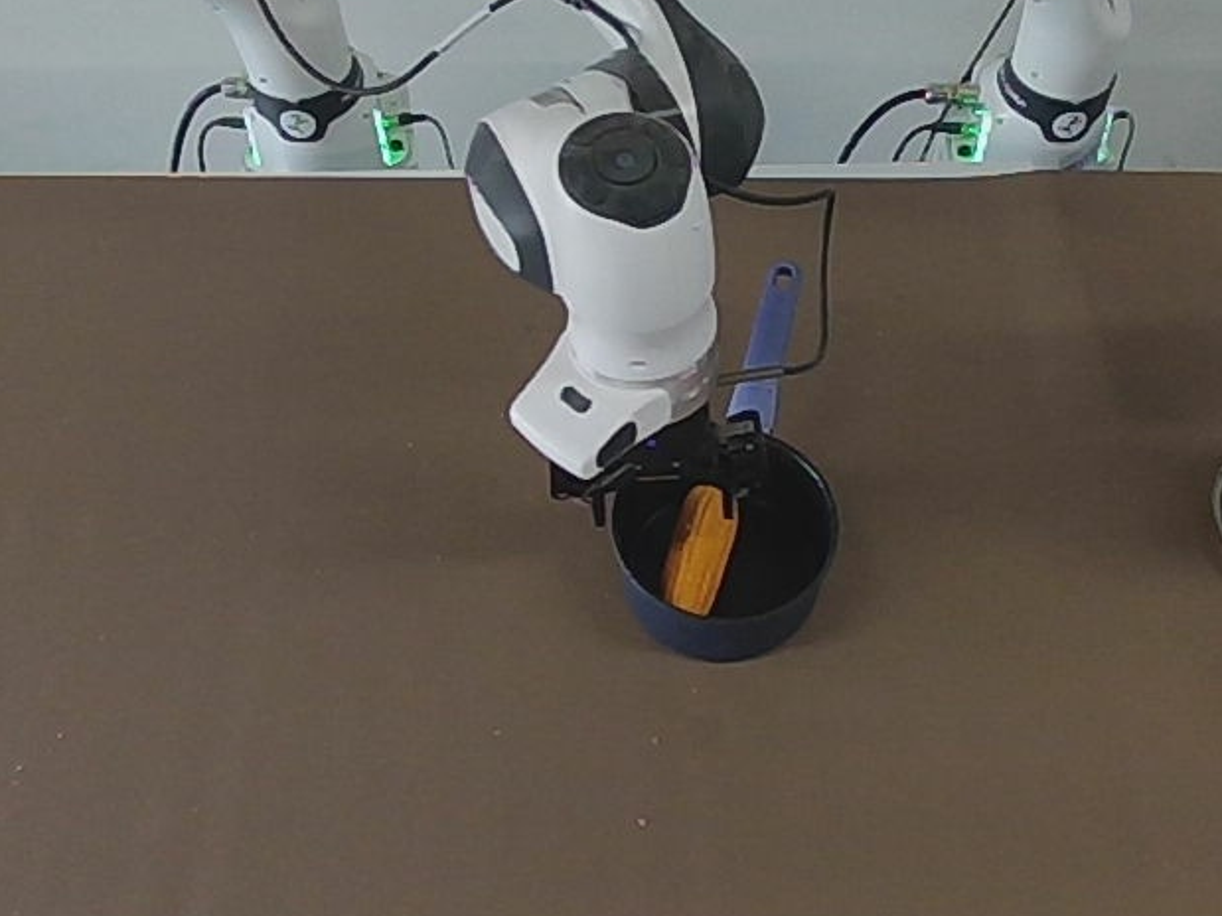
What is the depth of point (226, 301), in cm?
113.8
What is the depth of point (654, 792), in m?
0.874
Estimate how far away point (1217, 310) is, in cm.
114.3
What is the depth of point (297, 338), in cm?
111.0
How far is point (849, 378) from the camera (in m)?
1.100
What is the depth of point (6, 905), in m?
0.821
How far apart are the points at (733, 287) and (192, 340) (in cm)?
50.3
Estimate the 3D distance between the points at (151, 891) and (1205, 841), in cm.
73.4
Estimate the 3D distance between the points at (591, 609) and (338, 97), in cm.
65.6
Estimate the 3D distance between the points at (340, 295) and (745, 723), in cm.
55.7
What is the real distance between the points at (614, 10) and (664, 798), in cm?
54.0
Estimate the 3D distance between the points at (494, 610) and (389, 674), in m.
0.092
